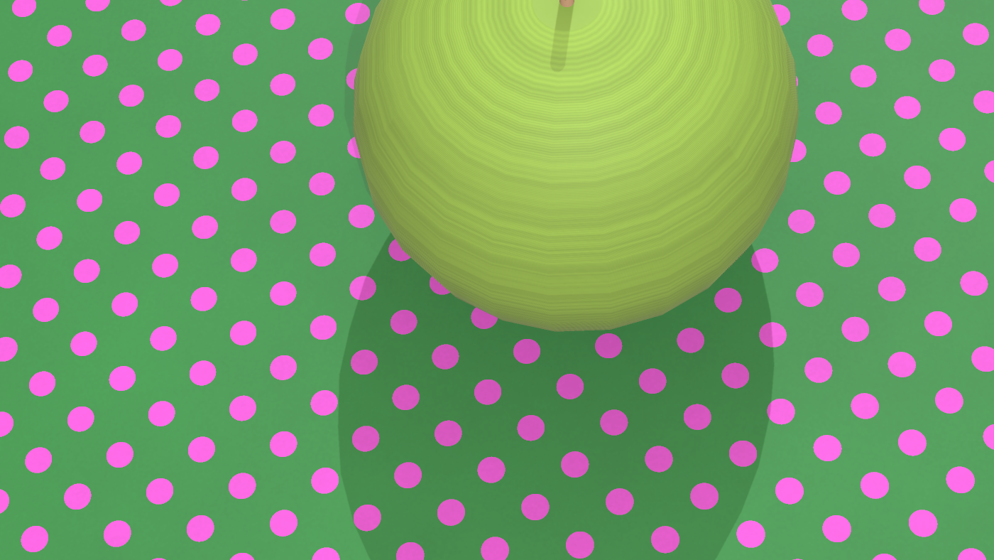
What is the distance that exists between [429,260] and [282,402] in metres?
0.052

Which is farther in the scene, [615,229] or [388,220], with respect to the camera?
[388,220]

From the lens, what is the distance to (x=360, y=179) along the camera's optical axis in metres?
0.431

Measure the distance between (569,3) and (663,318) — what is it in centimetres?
8.1

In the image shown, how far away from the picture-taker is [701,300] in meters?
0.415

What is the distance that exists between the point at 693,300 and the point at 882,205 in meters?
0.042

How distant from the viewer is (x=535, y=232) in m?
0.360

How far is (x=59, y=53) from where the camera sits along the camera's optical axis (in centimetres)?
44.8

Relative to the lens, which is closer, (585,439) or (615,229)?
(615,229)

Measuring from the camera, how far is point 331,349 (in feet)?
1.365

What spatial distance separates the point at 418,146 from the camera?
0.364 meters

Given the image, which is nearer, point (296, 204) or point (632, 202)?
point (632, 202)

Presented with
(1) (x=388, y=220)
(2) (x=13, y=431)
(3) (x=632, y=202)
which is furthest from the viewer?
(2) (x=13, y=431)

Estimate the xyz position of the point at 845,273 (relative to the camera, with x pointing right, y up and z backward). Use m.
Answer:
(0.068, 0.001, -0.415)

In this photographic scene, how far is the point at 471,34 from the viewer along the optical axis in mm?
359

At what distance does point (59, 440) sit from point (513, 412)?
0.088 metres

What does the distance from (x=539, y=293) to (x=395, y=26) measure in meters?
0.053

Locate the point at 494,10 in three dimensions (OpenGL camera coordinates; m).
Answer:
(0.000, 0.045, -0.360)

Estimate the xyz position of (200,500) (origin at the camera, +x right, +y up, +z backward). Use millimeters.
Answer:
(-56, -42, -405)

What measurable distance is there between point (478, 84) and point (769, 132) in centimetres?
5.2

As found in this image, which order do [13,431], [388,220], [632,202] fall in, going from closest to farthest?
[632,202] < [388,220] < [13,431]

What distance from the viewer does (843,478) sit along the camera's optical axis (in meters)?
0.398

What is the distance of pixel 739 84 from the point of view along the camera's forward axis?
0.362 m
